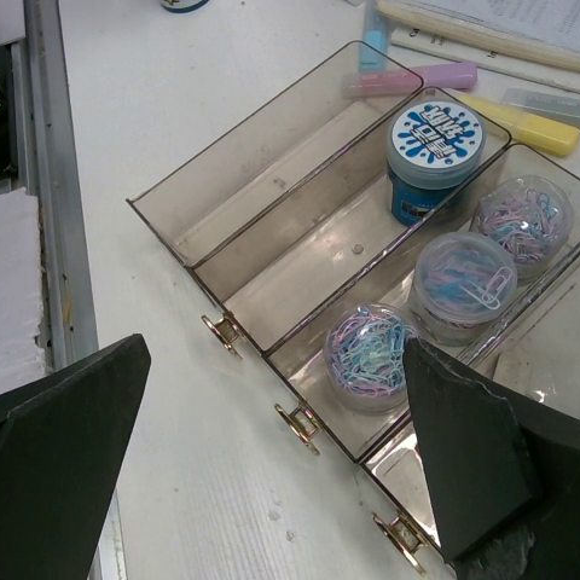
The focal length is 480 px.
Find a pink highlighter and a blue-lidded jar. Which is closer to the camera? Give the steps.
Pink highlighter: pixel (384, 83), depth: about 41.8 cm
Blue-lidded jar: pixel (435, 144), depth: about 30.9 cm
Depths: 30.9 < 41.8
Closer to the camera: blue-lidded jar
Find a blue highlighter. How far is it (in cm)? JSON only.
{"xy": [376, 27], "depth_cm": 45.1}
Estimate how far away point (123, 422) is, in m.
0.13
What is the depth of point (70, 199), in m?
0.44
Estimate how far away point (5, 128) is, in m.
0.48
